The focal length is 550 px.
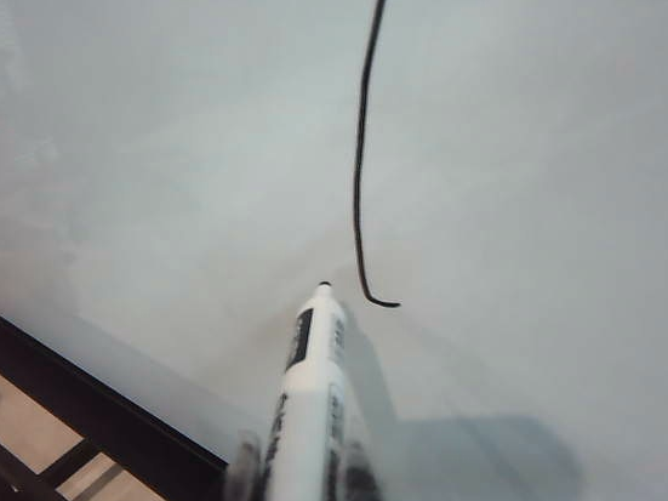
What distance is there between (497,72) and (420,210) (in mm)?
50

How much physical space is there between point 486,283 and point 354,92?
0.234 feet

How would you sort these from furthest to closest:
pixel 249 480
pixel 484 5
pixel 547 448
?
pixel 547 448
pixel 484 5
pixel 249 480

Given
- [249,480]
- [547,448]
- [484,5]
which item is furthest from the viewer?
[547,448]

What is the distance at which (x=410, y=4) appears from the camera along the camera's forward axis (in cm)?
14.3

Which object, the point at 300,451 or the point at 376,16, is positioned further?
the point at 376,16

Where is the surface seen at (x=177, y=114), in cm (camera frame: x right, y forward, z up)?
(-6.4, 22.8, 5.6)

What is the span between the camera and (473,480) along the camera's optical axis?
0.219 meters

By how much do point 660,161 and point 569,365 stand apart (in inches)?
2.71

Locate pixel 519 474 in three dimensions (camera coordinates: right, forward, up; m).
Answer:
(0.067, 0.201, -0.081)

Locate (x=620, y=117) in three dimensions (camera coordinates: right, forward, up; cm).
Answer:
(6.6, 12.6, 3.1)

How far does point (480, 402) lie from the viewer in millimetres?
196

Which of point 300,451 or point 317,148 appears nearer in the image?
point 300,451

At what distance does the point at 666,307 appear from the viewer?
139 mm

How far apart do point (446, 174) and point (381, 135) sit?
0.024m

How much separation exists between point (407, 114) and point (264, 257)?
10.1 centimetres

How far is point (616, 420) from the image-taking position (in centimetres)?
16.5

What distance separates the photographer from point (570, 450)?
0.181 metres

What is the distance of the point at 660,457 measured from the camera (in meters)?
0.161

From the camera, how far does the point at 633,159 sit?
0.420 ft

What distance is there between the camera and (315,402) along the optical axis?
0.111m

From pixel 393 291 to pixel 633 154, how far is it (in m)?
0.093

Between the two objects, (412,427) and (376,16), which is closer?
(376,16)
